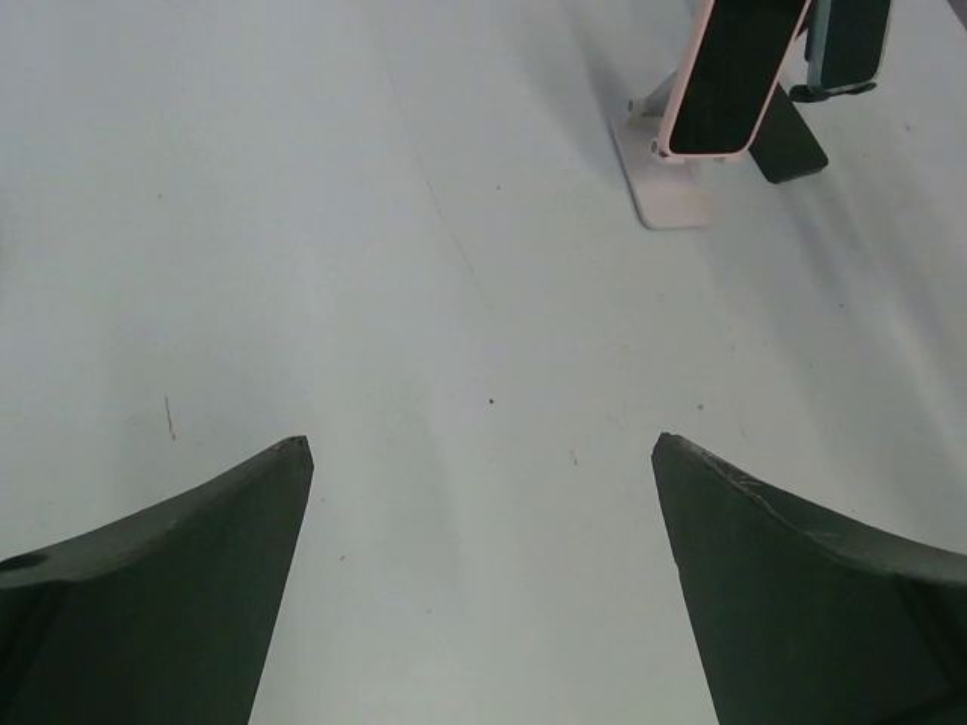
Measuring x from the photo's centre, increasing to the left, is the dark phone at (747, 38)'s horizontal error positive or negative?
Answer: negative
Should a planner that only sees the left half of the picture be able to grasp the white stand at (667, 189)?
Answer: no
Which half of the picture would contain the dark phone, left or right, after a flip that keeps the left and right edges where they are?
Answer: right
